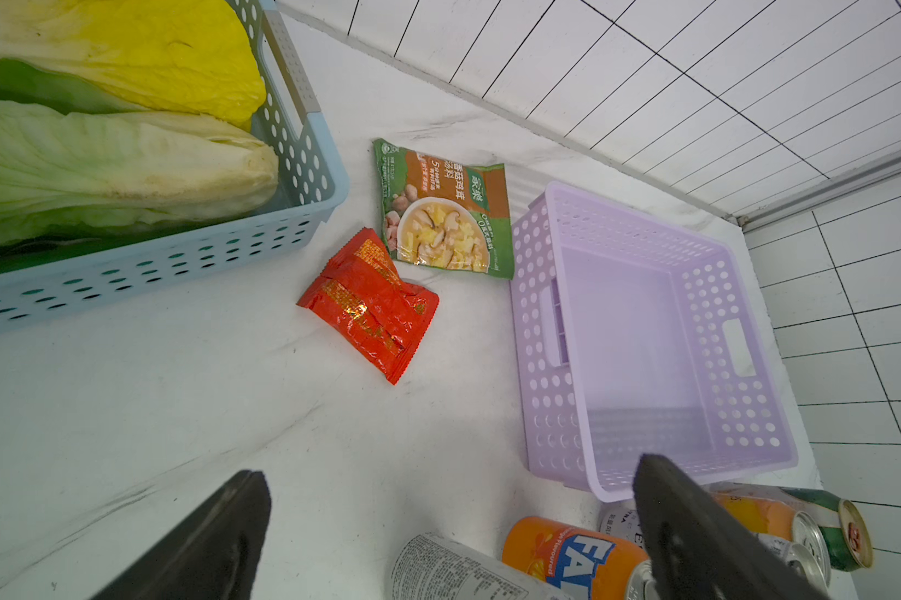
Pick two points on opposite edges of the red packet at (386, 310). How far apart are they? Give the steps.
True span ≈ 9.9 cm
Endpoints: (328, 261), (421, 340)
Span in pixels = √((421 − 328)² + (340 − 261)²) = 122 px
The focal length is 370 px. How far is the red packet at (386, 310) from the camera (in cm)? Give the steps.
Distance = focal length × true span ÷ span in pixels = 370 × 9.9 ÷ 122 = 30.0 cm
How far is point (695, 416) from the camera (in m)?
0.464
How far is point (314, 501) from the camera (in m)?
0.252
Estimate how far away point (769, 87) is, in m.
0.481
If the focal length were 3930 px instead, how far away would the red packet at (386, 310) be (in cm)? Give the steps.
Distance = focal length × true span ÷ span in pixels = 3930 × 9.9 ÷ 122 = 318.9 cm
